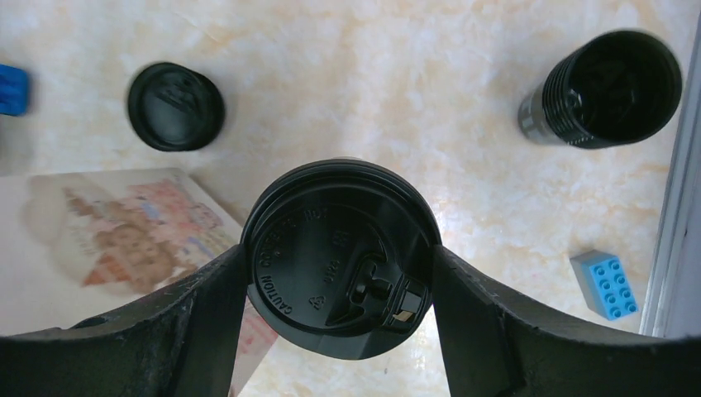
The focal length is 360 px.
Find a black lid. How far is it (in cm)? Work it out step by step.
Pixel: (174, 102)
Edges: (127, 107), (223, 107)
Size in pixels = 223 - 127 = 96 px
Actual size ≈ 10.0 cm
Distance = focal length · actual size / size in pixels = 360 · 10.0 / 96 = 37.5 cm
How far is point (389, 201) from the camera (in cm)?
14.0
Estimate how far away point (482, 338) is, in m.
0.091
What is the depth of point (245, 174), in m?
0.431
